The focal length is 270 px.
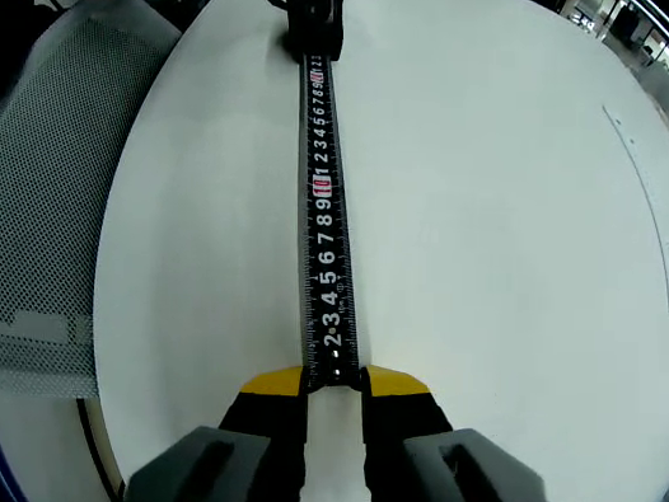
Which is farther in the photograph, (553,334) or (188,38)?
(188,38)

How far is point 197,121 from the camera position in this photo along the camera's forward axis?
17.6 cm

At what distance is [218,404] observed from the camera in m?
0.123

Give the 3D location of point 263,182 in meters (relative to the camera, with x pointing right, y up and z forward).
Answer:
(-0.043, 0.042, 0.157)

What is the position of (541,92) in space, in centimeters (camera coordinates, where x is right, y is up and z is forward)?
(21.9, 16.6, 18.3)

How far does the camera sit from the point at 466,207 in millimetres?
149

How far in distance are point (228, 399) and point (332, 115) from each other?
18.5cm

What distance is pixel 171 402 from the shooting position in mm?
123

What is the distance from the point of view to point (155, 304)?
139 mm

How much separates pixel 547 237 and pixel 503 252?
0.045 metres

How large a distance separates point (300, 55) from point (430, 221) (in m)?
0.176

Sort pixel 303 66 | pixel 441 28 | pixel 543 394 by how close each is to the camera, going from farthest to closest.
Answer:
pixel 441 28, pixel 303 66, pixel 543 394

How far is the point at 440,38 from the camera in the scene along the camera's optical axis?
202 millimetres

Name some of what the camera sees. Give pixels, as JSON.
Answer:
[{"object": "mesh chair", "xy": [29, 220]}]

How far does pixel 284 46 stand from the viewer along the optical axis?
0.652 feet

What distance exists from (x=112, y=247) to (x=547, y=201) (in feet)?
1.061

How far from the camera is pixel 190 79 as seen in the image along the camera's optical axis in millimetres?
194

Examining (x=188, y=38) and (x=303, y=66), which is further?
(x=188, y=38)
